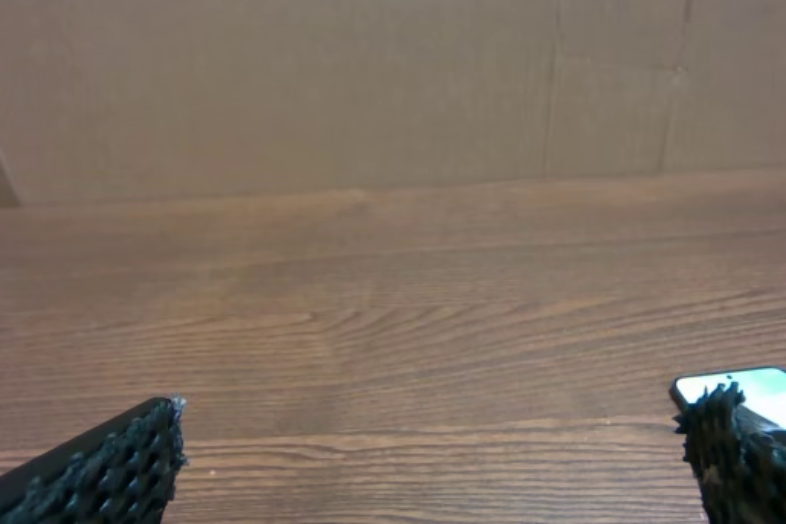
**Question:** For the phone, what's the left/right correction for the gripper?
A: 21 centimetres to the right B: 21 centimetres to the left
**Answer:** A: 21 centimetres to the right

**Question:** Please estimate how far the phone lies ahead of the gripper tips along its pointing axis.
A: 28 centimetres B: 8 centimetres C: 53 centimetres D: 14 centimetres
**Answer:** D: 14 centimetres

